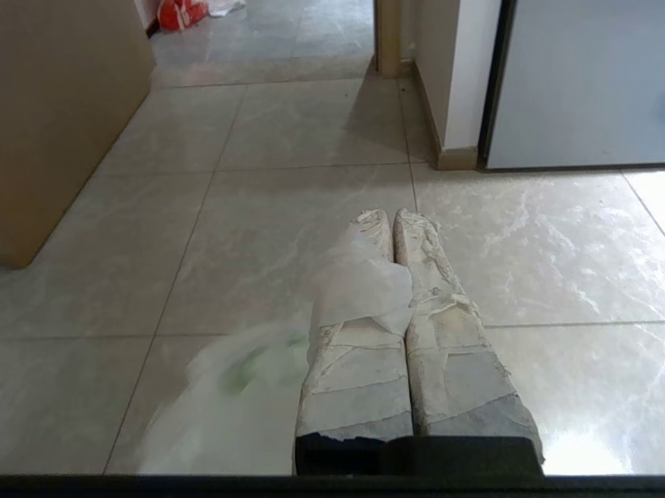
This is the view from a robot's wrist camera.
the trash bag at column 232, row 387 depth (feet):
3
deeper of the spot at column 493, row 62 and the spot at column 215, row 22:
spot at column 215, row 22
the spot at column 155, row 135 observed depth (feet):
5
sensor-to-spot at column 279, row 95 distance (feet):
6
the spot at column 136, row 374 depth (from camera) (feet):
3
